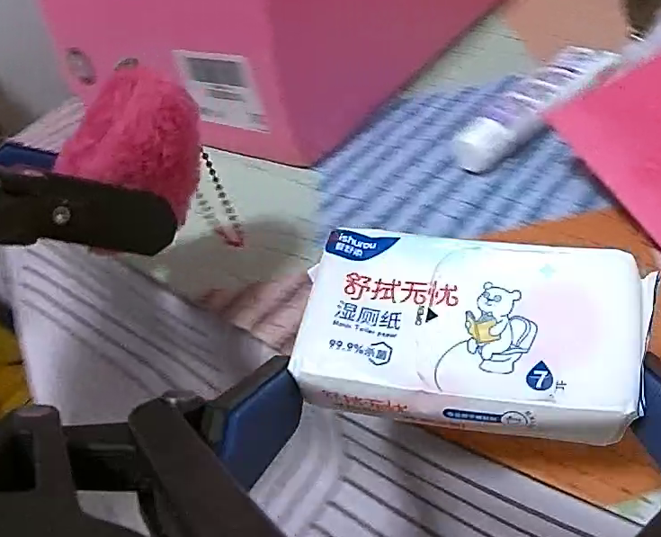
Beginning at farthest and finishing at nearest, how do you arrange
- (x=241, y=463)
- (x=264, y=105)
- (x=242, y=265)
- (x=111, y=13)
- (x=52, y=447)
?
(x=111, y=13) → (x=264, y=105) → (x=242, y=265) → (x=241, y=463) → (x=52, y=447)

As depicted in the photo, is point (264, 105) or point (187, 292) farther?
point (264, 105)

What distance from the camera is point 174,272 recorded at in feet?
0.869

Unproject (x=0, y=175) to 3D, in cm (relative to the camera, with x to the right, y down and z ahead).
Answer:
(-8.0, -2.0, 14.6)

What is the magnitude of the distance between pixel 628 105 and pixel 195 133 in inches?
6.60

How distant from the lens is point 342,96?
0.306m

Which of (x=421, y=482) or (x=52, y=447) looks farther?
(x=421, y=482)

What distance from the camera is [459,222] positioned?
10.13 inches

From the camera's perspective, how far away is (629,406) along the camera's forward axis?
4.55 inches

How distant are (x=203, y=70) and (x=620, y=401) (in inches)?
9.51

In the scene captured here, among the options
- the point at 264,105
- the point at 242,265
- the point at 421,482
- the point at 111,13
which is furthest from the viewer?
the point at 111,13

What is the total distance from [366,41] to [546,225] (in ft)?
0.419

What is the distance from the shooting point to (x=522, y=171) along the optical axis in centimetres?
27.4

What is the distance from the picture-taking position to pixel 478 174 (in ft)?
0.911

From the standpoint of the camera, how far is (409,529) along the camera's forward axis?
173 millimetres

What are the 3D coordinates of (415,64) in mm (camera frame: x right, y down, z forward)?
(44, -110, 348)

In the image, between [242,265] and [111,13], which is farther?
[111,13]

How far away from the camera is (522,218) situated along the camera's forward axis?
0.251 metres

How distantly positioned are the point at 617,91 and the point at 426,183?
0.292 feet

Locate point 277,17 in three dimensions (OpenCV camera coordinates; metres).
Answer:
(-0.024, -0.099, 0.255)

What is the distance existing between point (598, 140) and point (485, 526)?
0.154 metres

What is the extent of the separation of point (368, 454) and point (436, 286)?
0.072 meters

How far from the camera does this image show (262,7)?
24.9 cm
